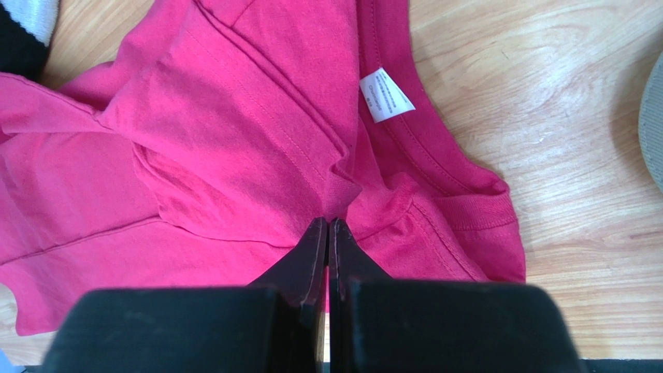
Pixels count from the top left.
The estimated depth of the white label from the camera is 18 cm.
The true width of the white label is 2 cm.
